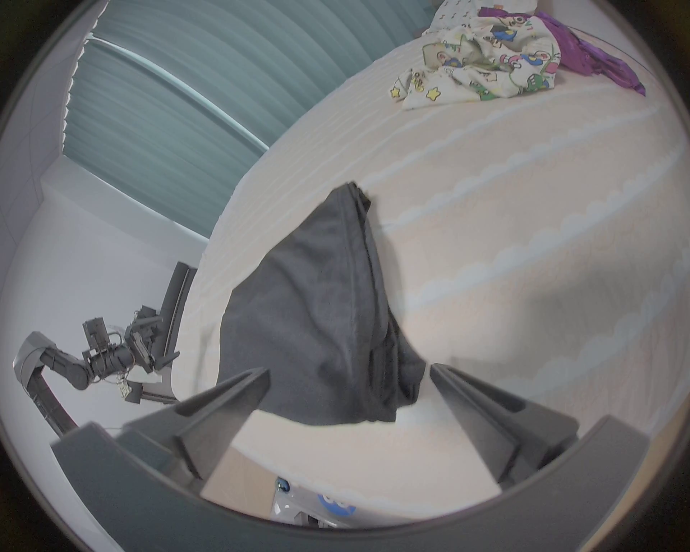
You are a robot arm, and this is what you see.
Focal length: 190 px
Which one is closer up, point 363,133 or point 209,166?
point 363,133
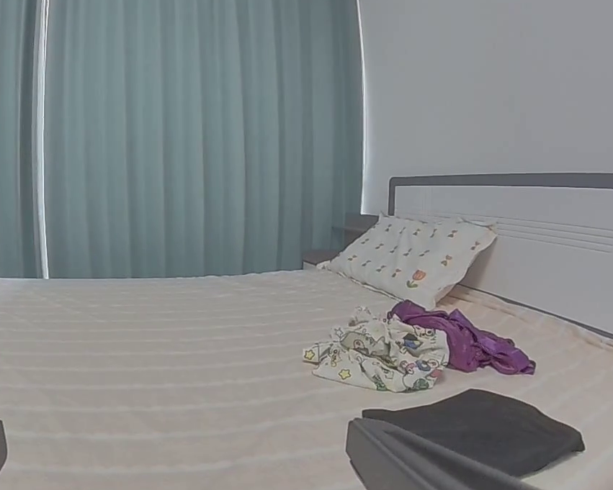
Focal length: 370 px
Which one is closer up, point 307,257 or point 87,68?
point 87,68
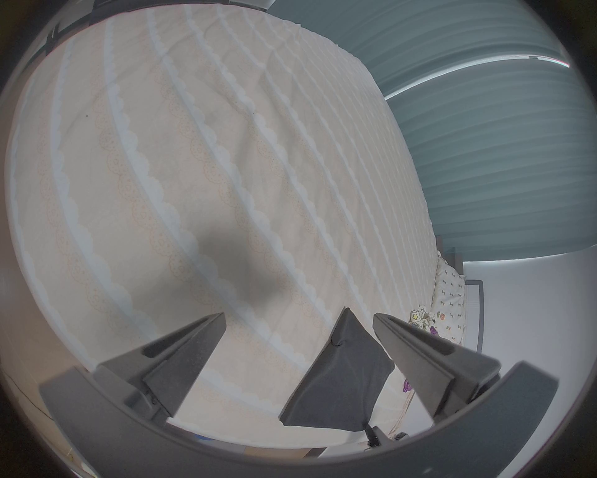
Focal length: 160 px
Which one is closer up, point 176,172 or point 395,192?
point 176,172
